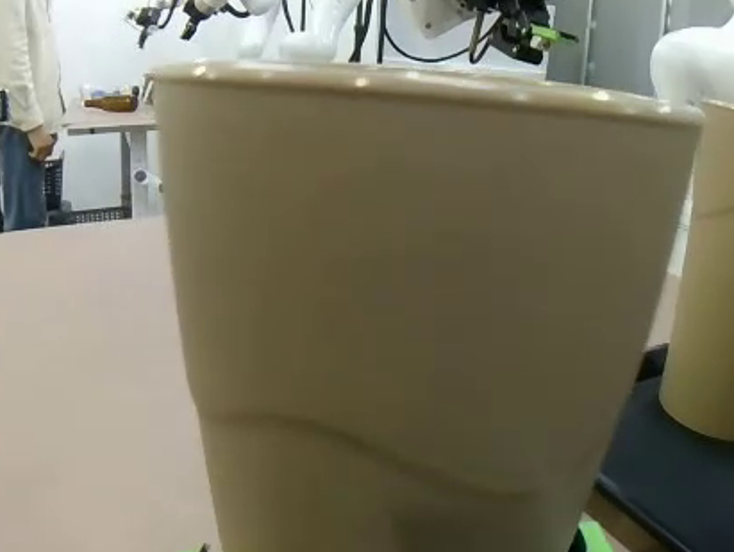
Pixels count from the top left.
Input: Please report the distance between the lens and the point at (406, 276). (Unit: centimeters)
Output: approximately 6.2 cm
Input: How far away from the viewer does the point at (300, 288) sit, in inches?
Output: approximately 2.6 in
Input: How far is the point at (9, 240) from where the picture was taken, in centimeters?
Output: approximately 53.7 cm
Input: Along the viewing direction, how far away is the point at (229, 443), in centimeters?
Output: approximately 8.1 cm
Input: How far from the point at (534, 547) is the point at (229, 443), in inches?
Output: approximately 1.8 in
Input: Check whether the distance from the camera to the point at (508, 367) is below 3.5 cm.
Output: no
